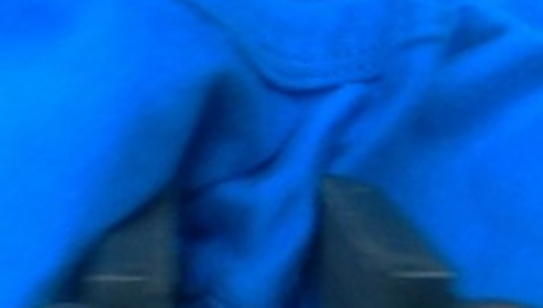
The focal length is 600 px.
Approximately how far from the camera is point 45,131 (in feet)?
0.299

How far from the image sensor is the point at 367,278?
0.242 feet

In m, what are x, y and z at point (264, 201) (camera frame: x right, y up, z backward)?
(-0.001, -0.007, -0.095)

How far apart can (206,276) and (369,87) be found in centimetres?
4.2

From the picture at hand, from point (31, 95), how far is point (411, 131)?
0.063 meters

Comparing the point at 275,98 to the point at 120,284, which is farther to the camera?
the point at 275,98

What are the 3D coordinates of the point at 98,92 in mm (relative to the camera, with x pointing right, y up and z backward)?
(-28, 10, -94)

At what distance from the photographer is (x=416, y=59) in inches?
4.20

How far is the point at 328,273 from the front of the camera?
88 millimetres

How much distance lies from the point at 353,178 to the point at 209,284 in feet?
0.092

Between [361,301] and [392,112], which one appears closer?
[361,301]

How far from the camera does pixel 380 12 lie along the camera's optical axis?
113 mm

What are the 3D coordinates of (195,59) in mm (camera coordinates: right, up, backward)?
(-13, 15, -98)

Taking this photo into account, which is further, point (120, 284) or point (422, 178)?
point (422, 178)

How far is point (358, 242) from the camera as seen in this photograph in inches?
3.03

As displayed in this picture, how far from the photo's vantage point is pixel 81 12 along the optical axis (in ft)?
0.341

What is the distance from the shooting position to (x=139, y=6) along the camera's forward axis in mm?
104

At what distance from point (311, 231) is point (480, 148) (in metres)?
0.033

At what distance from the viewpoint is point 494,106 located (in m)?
0.107
